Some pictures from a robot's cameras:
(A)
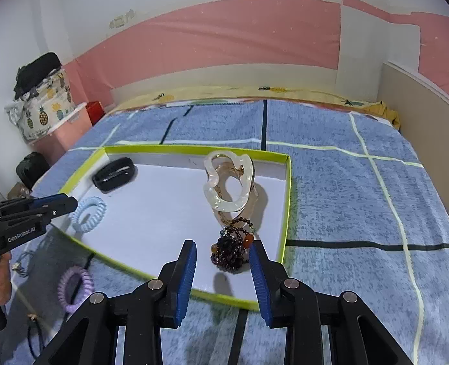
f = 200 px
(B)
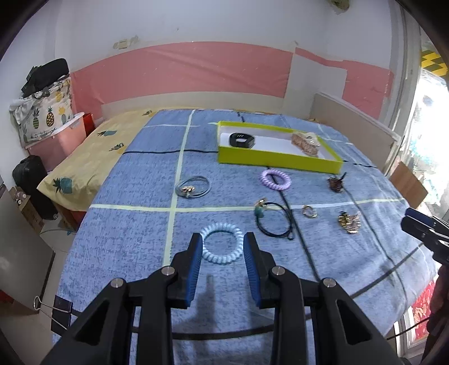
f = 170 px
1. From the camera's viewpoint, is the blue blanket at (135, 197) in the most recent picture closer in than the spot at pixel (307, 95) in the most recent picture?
yes
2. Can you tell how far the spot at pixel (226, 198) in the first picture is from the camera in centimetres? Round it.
approximately 21 cm
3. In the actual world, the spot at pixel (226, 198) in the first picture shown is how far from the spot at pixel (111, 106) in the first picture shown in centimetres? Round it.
approximately 179 cm
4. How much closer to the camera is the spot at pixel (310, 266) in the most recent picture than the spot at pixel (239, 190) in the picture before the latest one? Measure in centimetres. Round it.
5 cm
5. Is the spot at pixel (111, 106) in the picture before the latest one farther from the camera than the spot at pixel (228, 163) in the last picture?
yes
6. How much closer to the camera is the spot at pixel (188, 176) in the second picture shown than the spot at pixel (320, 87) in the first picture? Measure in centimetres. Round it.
78 cm
